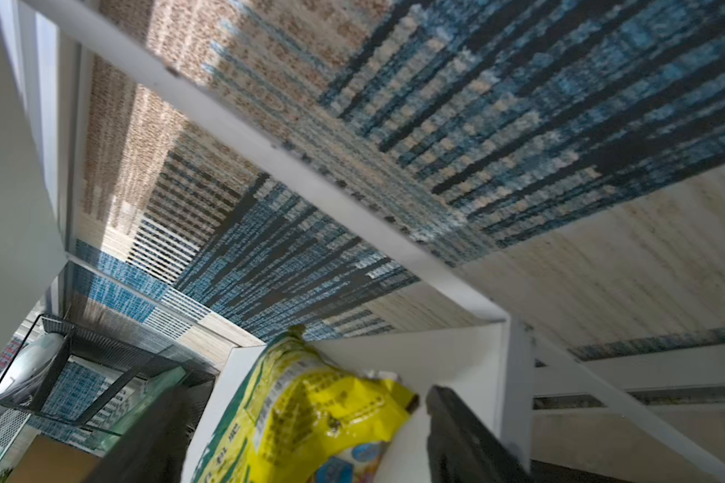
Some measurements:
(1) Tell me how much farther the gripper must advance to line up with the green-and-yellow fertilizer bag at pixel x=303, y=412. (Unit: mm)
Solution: 15
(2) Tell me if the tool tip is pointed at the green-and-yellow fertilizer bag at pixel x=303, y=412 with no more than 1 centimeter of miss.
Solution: no
